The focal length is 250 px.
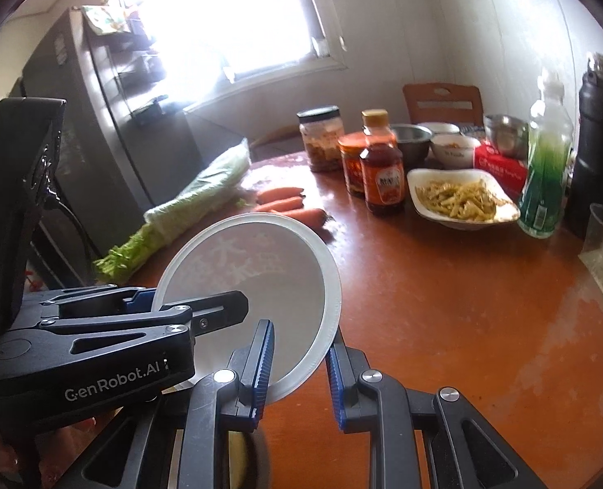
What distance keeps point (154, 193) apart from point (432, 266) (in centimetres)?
107.0

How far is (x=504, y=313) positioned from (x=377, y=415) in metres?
0.23

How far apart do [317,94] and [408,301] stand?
4.180ft

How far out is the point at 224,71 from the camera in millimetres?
1129

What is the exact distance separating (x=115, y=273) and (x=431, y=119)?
4.260 ft

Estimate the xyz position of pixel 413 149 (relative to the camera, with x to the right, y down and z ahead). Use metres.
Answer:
(0.224, -0.195, 0.451)

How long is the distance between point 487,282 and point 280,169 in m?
0.55

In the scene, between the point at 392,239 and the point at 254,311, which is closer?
the point at 254,311

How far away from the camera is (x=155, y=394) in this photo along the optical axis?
60 mm

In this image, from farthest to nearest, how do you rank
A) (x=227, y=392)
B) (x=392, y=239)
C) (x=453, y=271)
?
(x=392, y=239)
(x=453, y=271)
(x=227, y=392)

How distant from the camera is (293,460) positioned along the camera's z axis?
144mm

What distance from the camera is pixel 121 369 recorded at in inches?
2.00

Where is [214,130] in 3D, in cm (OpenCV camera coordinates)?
(-49.5, -66.1, 129.7)

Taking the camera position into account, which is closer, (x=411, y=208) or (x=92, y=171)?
(x=411, y=208)

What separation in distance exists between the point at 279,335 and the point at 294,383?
5.5 centimetres

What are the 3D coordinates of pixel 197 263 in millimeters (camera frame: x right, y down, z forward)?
(-66, 12, 152)

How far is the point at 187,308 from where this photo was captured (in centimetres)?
9.7

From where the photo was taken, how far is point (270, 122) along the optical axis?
128.5cm

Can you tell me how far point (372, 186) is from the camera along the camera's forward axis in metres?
0.35

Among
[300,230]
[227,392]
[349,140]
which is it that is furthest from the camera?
[349,140]

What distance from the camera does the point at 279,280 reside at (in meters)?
0.16

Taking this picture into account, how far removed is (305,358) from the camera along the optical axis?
0.10 m

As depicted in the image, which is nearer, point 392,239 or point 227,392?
point 227,392
